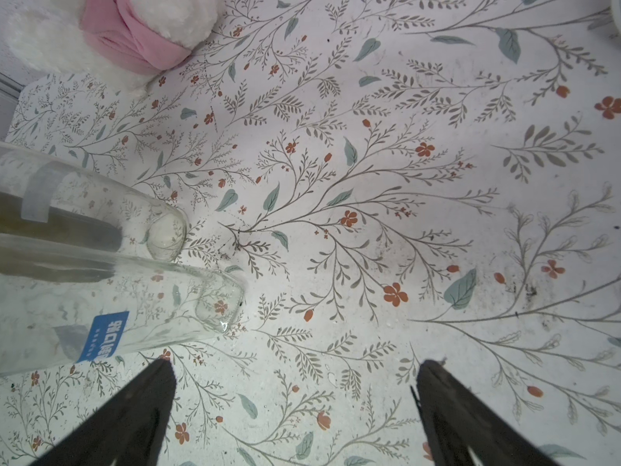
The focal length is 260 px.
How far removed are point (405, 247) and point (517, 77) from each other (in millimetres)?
171

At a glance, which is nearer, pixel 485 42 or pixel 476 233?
pixel 476 233

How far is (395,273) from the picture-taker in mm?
235

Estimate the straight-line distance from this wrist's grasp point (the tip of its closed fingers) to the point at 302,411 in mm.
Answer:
170

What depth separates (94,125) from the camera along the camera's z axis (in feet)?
1.486

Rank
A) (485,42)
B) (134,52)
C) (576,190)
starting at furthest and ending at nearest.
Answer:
(134,52)
(485,42)
(576,190)

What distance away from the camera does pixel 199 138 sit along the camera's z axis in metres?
0.352

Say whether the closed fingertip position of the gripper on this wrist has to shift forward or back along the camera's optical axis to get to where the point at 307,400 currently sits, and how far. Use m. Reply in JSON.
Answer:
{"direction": "forward", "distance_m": 0.140}

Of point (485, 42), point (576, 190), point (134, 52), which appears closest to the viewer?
point (576, 190)

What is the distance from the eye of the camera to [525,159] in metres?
0.223

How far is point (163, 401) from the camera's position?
0.092m

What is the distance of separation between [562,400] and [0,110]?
43.35 inches

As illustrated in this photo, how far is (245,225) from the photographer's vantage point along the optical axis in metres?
0.297

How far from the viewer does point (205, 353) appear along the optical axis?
27.7 cm

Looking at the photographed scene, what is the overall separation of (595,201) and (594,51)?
4.74 inches

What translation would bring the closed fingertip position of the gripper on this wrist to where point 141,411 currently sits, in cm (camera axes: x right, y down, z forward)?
(-4.6, 0.2, -1.9)

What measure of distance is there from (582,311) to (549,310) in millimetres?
18

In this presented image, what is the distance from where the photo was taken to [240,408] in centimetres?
25.2

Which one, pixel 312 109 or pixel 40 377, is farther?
pixel 40 377

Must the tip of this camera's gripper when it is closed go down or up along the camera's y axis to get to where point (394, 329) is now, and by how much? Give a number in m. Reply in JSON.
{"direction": "down", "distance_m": 0.027}

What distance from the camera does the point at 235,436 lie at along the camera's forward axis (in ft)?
0.814

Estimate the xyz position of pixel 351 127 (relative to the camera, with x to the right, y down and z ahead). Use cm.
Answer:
(4.2, -10.5, 28.1)

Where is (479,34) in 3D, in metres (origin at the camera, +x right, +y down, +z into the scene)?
(0.162, -0.179, 0.258)

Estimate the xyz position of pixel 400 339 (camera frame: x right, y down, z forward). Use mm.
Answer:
(74, 82, 223)

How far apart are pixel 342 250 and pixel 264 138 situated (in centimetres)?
16.4

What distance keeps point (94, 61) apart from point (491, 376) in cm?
56.6

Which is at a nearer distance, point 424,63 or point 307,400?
point 307,400
